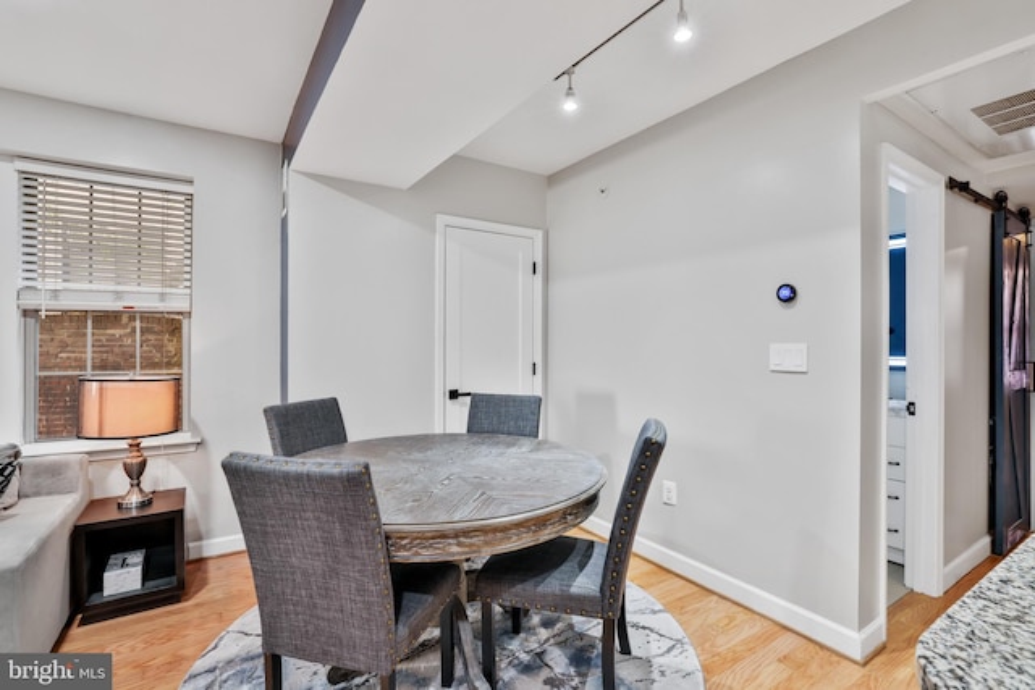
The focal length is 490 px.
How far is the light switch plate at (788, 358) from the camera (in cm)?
223.4
